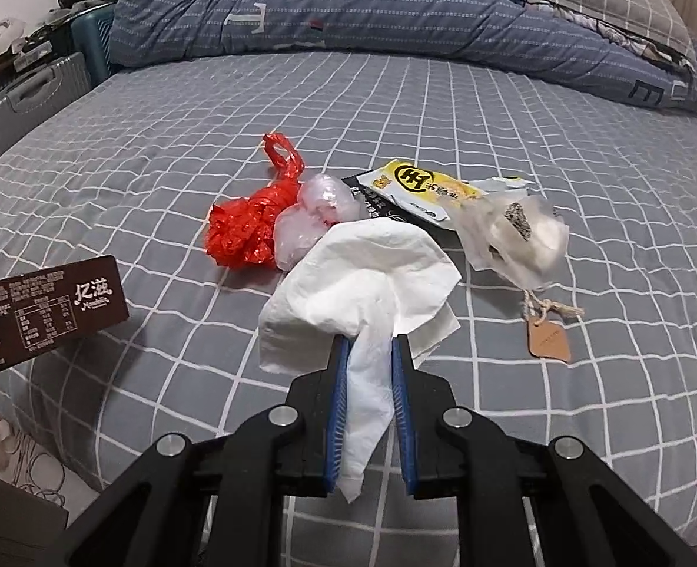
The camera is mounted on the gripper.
Is the crumpled white tissue at column 365, row 276 nearer the camera than point column 465, row 144, or is it the reverse?
=> crumpled white tissue at column 365, row 276
If you stretched a string from the grey checked bedsheet at column 630, row 287 straight to the brown tag at column 547, row 340, how long would it be? I need it in inches. Number only.
=> 5
Report the depth value at the red plastic bag at column 247, row 228. I need it in inches. Number only.
=> 10
How far is the crumpled white tissue at column 365, row 276 away from point column 522, row 349? I need it in inches. Number only.
=> 6
For this image, determine the depth of the blue striped quilt at column 365, row 10. I need it in inches. Number only.
=> 27
